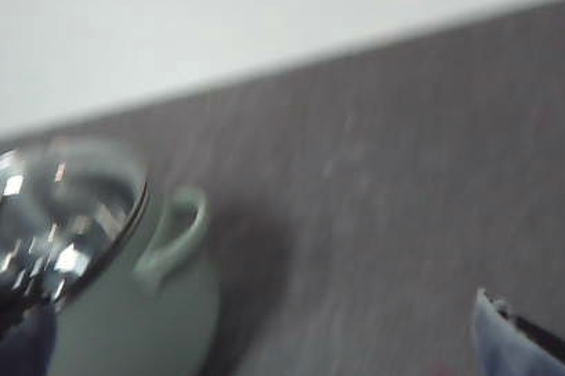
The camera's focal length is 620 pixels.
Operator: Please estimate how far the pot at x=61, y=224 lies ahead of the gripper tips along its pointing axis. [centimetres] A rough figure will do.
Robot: About 30 centimetres, forward only.
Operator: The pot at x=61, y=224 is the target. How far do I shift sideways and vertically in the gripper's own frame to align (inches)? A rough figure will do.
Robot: Move 6 inches to the left and 5 inches down.
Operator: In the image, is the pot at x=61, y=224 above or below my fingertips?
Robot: The pot at x=61, y=224 appears above the fingertips in the image.
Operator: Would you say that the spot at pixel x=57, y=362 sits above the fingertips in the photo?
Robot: No.
